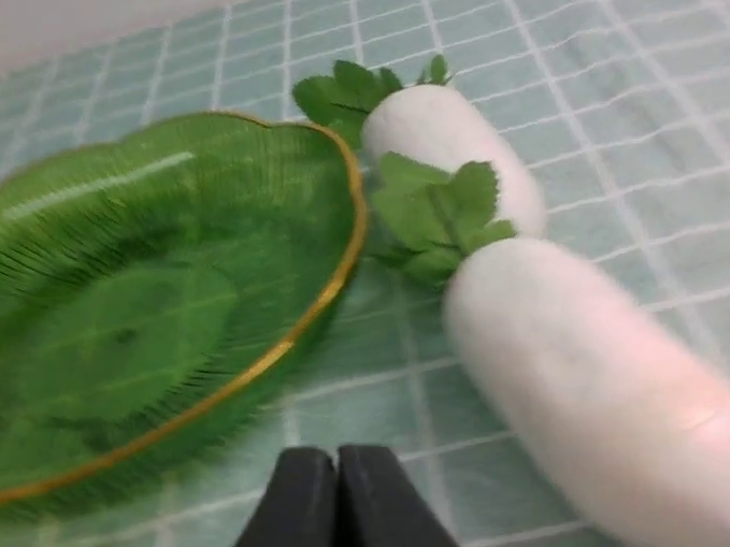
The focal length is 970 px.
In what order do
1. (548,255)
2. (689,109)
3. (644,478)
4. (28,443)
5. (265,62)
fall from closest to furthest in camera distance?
(644,478)
(548,255)
(28,443)
(689,109)
(265,62)

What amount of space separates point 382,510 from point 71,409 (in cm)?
32.9

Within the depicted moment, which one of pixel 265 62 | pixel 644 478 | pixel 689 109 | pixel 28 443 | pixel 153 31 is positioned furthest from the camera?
pixel 153 31

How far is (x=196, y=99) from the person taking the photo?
0.63 meters

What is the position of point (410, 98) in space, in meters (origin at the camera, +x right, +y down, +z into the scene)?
(0.019, -0.075, 0.415)

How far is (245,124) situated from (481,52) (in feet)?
0.54

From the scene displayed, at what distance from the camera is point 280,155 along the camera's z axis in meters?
0.46

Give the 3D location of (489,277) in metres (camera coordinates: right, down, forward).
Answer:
(0.039, 0.001, 0.306)

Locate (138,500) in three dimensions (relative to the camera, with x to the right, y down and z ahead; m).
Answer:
(-0.081, 0.081, 0.345)

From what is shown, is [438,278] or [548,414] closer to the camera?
[548,414]

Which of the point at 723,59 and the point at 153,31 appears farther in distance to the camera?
the point at 153,31

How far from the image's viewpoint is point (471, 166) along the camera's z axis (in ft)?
1.14

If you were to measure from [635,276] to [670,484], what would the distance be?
141 millimetres

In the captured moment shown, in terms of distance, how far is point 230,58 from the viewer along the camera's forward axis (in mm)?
672

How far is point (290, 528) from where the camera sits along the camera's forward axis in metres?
0.09

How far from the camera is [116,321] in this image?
44.1 cm

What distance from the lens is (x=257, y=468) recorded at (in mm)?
340

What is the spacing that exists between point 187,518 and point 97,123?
15.12 inches

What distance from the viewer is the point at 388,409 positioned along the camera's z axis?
34.4 centimetres

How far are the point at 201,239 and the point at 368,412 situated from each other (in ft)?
0.54

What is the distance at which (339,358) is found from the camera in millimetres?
374

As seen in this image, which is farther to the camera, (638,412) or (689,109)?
(689,109)

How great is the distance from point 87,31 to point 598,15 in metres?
0.42
